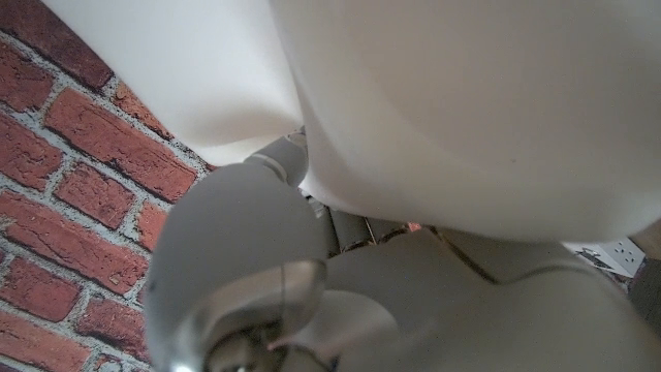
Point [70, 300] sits 31 cm from the camera.
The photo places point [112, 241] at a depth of 31 cm.
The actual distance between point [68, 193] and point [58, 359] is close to 21 cm.
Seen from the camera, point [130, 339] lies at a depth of 33 cm.
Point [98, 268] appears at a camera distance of 31 cm.
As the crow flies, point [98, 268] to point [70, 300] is 5 cm.
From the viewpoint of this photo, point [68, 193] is 30 cm away.
